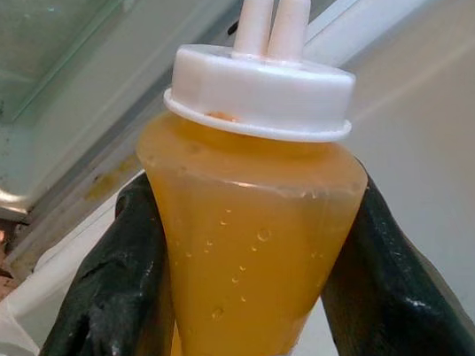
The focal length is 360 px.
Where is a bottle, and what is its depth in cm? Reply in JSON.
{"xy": [258, 191], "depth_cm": 5.9}
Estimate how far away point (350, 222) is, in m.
0.066
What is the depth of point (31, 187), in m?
0.300
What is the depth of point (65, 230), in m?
0.275
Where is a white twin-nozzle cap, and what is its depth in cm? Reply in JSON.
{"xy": [254, 88], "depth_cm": 5.8}
